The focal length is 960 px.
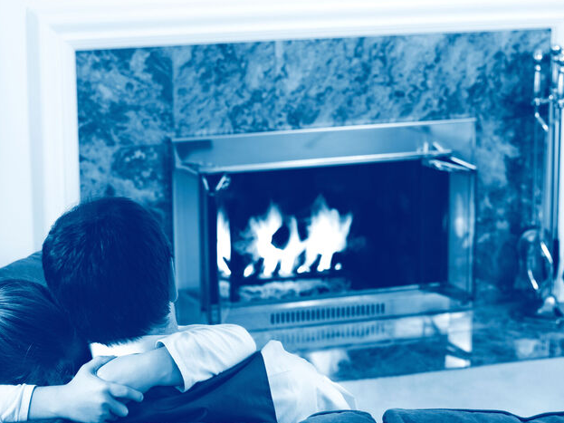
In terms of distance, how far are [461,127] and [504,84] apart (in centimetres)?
25

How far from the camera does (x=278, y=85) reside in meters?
3.45

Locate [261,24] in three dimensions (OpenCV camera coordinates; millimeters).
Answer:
(-73, -649, 3365)

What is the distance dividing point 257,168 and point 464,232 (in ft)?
2.72

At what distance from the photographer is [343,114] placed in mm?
3531

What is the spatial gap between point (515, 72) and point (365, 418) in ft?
8.63

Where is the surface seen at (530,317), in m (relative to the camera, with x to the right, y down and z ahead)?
(0.93, 0.40, 3.63)

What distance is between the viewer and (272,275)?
3.66 metres

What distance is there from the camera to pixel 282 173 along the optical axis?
140 inches

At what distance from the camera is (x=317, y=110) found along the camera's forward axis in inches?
138

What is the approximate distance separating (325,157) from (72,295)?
6.98 ft

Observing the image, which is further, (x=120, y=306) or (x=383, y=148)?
(x=383, y=148)

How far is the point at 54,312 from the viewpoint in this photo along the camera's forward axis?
1.48 m

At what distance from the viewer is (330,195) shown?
3.64 m

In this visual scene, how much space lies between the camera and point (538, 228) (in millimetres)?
3672

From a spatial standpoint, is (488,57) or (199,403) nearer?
(199,403)

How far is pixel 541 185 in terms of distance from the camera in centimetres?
375

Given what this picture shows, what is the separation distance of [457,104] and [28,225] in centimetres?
163

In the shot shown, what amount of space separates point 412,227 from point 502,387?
87 centimetres

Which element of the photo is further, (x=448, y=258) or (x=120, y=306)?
(x=448, y=258)

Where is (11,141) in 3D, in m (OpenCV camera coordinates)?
(-0.92, -0.24, 3.25)
